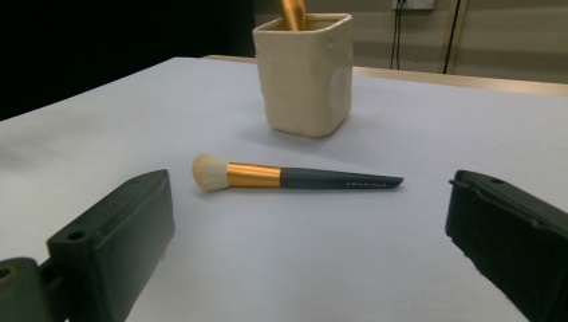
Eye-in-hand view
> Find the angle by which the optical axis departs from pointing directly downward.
roughly 55°
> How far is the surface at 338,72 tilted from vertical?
roughly 1°
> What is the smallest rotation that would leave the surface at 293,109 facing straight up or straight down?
roughly 88°
